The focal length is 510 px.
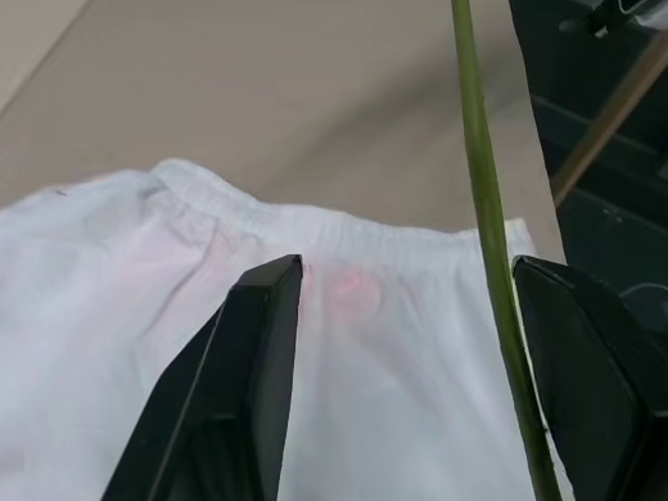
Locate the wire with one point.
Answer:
(481,192)

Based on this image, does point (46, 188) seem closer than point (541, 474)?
No

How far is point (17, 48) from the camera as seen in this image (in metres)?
0.392

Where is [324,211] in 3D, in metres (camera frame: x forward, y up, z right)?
(0.296, 0.023, -0.005)

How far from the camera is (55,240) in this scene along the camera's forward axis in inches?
10.12

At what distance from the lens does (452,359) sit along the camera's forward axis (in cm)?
27.3

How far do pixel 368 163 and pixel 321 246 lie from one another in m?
0.103

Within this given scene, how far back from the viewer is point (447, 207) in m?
0.353

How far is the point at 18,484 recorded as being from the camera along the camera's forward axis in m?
0.207

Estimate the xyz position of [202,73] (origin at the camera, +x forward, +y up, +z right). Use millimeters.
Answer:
(400, 139, -103)

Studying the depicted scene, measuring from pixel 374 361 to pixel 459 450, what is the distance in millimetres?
61

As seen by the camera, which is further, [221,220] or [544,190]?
[544,190]

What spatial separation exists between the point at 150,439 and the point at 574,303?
0.199 ft

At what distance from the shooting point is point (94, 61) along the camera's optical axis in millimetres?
393

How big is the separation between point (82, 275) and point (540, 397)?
0.762 ft

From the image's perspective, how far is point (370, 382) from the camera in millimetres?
261

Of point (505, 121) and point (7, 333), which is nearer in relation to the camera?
point (7, 333)

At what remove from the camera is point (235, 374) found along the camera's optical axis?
0.065 m
